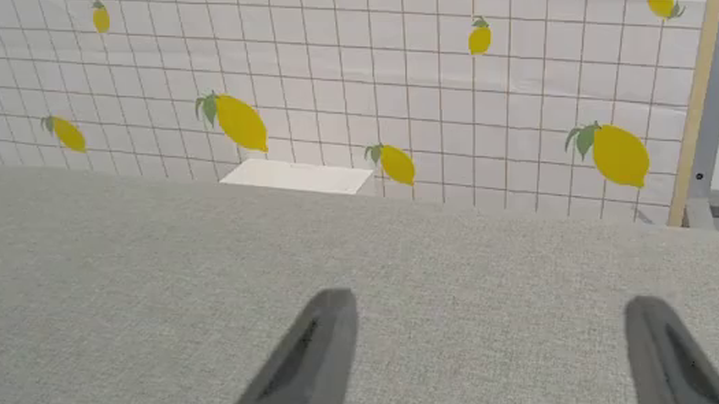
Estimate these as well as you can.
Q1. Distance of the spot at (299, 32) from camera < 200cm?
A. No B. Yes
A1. B

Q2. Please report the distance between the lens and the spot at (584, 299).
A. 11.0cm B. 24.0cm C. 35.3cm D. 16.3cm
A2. C

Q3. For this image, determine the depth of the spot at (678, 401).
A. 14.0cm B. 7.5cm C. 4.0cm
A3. B

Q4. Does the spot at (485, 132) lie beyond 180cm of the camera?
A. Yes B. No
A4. B

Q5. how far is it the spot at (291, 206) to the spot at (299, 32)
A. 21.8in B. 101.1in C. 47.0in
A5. A

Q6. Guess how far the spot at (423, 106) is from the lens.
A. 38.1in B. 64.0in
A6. A

